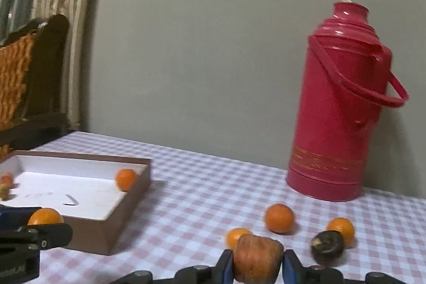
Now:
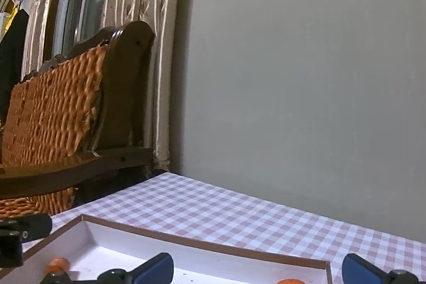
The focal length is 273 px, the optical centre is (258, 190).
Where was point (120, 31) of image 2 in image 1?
[45, 23]
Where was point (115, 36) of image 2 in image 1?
[41, 27]
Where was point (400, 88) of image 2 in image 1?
[235, 51]
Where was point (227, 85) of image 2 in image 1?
[119, 60]
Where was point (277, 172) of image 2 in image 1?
[152, 121]
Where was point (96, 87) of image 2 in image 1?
[26, 68]
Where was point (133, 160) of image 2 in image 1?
[52, 122]
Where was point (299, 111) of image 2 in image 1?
[165, 74]
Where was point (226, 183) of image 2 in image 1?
[121, 133]
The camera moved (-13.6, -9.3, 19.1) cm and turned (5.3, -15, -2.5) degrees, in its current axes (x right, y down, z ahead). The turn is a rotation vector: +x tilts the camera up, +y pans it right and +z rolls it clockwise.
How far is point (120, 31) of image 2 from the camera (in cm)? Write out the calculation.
Match in image 1: (45, 23)
Lens distortion: too large to triangulate
Depth by eye ~ 51.3 cm
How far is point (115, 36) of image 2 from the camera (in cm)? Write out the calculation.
Match in image 1: (41, 27)
Lens distortion: too large to triangulate
Depth by eye ~ 51.6 cm
